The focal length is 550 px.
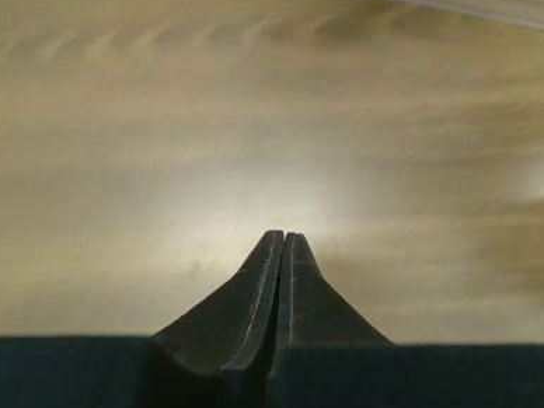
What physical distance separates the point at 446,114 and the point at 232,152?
100 mm

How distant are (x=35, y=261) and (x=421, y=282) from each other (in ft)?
0.56

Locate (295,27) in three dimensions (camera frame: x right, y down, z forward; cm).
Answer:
(1.1, -8.4, 25.6)

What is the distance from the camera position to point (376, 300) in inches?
9.47

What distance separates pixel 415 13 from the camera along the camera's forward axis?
0.25m

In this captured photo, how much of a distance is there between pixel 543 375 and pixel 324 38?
0.785 feet

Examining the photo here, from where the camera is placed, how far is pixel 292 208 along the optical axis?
0.25 metres

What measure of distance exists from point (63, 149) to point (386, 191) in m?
0.15

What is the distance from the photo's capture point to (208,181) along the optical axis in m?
0.25

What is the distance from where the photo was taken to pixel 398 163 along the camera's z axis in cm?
24.6

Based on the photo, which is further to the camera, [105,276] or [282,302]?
[105,276]

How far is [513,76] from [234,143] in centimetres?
13.4

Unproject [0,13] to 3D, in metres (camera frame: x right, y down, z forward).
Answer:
(-0.130, -0.092, 0.267)

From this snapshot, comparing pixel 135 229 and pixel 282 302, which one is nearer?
pixel 282 302

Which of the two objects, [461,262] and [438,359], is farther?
[461,262]

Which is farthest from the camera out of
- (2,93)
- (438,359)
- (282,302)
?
(2,93)

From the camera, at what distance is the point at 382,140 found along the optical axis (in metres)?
0.25

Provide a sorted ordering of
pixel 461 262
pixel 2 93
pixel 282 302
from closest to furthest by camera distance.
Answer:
pixel 282 302 → pixel 461 262 → pixel 2 93

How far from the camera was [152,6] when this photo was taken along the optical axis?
0.26 meters

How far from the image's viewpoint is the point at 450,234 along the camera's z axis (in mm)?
241

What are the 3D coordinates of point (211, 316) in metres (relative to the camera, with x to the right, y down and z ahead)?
(-0.010, 0.018, 0.091)

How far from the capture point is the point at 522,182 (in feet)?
0.79
